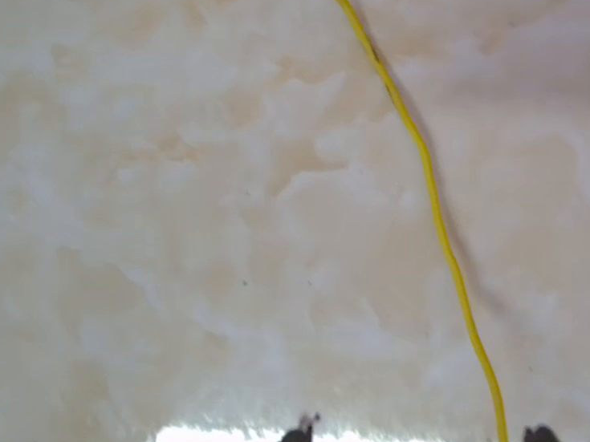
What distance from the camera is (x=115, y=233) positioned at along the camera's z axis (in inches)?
7.92

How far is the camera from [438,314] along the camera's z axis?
17.3cm

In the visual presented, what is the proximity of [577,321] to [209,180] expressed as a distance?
0.126m

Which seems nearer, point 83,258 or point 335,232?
point 335,232

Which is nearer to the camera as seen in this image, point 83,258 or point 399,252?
point 399,252

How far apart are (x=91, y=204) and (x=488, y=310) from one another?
0.136 meters

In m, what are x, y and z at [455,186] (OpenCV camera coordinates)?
(0.051, -0.010, 0.163)

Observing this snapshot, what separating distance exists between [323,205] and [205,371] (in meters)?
0.069

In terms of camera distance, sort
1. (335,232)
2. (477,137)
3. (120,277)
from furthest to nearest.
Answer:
(120,277), (335,232), (477,137)

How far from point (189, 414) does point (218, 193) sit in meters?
0.074

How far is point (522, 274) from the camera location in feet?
0.533

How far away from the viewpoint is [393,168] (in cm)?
16.8

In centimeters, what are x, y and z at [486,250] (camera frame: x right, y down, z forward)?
(6.1, 0.9, 16.4)

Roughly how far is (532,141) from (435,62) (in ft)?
0.124

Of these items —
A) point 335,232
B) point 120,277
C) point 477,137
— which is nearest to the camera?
point 477,137

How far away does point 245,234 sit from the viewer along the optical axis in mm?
187

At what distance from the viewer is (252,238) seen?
7.36 inches

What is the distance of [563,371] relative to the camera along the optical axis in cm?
16.5

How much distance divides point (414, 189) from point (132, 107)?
9.6 centimetres

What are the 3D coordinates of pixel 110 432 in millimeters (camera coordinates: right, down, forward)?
(-61, 68, 218)

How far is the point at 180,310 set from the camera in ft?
0.657

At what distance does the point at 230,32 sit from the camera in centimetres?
17.4

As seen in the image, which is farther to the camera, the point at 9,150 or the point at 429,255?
the point at 9,150
